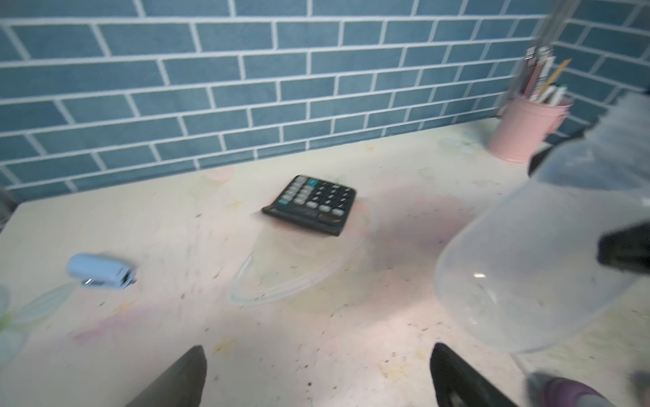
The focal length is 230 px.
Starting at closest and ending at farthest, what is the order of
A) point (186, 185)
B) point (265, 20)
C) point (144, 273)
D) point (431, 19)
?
point (144, 273), point (265, 20), point (186, 185), point (431, 19)

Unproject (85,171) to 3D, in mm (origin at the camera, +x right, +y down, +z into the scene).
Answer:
(-395, -76, 386)

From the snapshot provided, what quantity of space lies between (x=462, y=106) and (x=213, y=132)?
66.2 cm

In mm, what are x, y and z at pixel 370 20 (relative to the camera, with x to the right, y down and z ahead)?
(98, -344, 423)

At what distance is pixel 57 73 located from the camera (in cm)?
30.5

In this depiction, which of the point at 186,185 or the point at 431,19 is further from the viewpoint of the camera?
the point at 431,19

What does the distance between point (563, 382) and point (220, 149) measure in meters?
0.57

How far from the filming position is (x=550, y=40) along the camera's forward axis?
0.57 metres

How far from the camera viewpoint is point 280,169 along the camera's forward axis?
1.498ft

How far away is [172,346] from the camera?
23.7cm

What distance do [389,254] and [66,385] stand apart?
37.0cm

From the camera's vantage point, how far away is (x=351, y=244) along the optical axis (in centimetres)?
33.6

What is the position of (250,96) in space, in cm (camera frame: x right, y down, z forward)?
(-12.6, -21.4, 42.8)

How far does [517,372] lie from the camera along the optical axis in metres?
0.24

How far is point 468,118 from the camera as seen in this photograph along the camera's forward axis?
68.5 cm

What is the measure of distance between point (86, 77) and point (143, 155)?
120mm

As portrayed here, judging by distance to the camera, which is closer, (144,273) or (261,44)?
(144,273)

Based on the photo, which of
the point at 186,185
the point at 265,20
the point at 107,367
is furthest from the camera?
the point at 186,185

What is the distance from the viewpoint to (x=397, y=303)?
0.28m

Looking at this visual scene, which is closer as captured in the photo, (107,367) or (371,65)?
(107,367)

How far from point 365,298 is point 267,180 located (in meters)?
0.27

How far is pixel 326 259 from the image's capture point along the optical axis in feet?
1.04

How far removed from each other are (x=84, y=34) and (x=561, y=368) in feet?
2.22
